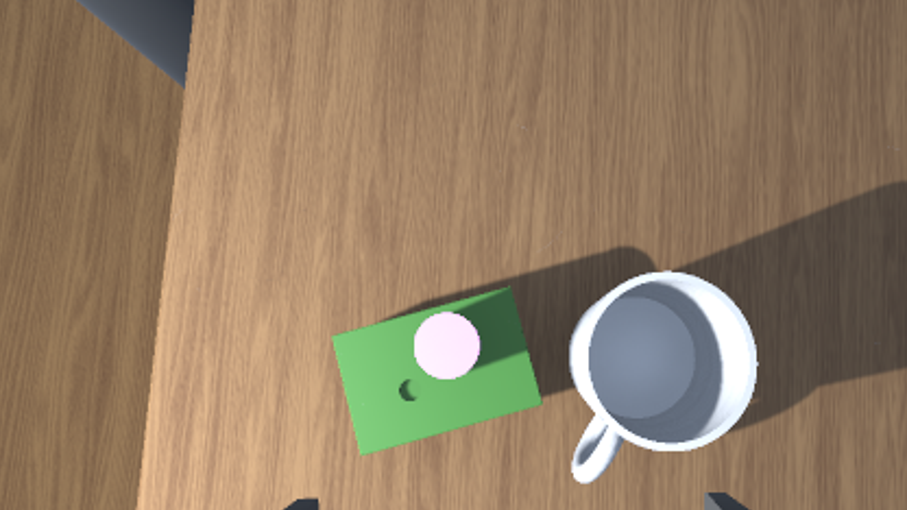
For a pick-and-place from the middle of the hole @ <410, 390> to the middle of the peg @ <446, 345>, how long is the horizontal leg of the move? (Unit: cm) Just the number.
3.2
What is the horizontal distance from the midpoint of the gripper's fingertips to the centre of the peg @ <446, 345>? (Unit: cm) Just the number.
3.7
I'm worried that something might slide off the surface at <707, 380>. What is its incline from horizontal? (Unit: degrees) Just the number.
88
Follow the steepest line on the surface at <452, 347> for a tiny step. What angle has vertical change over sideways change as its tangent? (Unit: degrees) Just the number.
0
